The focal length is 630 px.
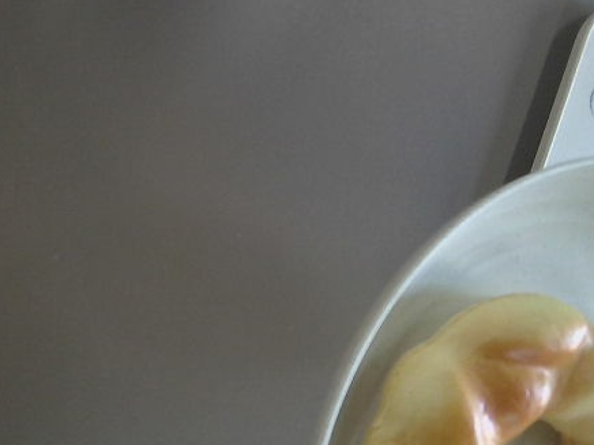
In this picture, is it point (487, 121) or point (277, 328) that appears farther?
point (487, 121)

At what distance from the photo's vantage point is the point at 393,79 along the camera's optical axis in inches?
12.63

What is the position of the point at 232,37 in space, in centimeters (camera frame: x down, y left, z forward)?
(-8.3, 2.9, 28.3)

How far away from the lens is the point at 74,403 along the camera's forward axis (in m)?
0.262

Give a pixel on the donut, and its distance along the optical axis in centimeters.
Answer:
(511, 432), 18.3 centimeters

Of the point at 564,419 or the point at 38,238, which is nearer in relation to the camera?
the point at 564,419

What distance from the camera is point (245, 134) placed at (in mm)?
288

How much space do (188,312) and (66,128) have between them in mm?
95

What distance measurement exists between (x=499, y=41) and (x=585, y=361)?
20.7cm

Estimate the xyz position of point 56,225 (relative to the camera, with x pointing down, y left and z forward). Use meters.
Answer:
(0.001, 0.099, 0.254)

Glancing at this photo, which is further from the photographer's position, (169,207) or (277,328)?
(277,328)

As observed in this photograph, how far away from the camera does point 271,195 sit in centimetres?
29.6

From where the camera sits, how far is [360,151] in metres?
0.315

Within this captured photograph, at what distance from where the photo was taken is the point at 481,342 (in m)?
0.186

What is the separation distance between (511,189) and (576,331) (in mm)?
47

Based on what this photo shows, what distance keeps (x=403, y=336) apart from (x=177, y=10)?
169 mm

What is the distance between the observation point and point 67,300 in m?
0.258

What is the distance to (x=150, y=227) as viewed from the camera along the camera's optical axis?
0.891ft
